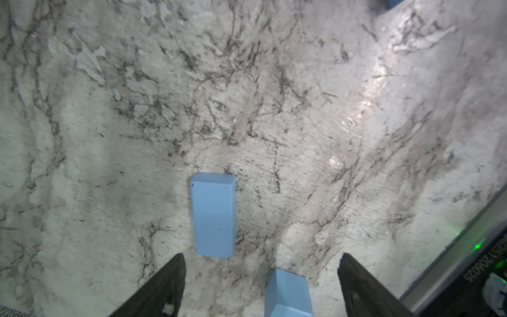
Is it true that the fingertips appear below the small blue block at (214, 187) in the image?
yes
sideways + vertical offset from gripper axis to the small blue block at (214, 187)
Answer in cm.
left: 3.0 and up: 2.1
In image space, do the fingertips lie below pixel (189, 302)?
no
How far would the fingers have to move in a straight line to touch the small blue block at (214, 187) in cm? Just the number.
5.0
